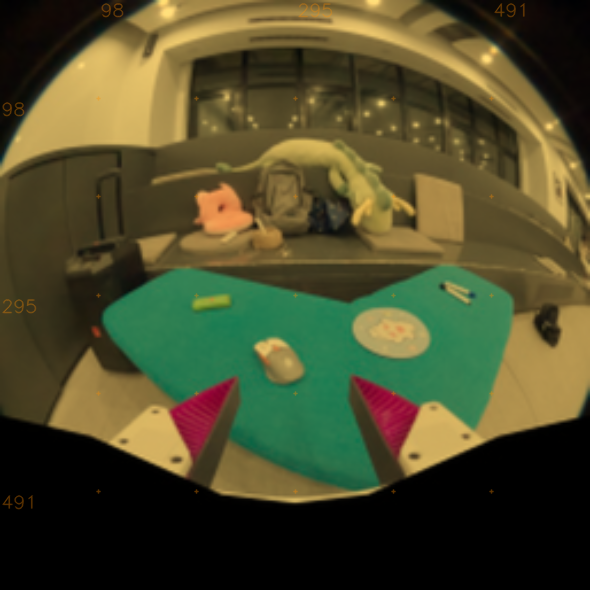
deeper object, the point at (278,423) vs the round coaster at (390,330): round coaster at (390,330)
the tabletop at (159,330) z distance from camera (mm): 527
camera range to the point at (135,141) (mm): 1327
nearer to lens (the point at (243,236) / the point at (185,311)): point at (185,311)
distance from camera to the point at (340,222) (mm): 1224
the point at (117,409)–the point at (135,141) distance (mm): 2140
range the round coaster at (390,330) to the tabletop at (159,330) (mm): 593
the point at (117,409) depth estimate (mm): 646
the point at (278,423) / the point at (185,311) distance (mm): 430
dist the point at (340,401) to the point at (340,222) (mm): 1054
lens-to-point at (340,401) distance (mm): 365
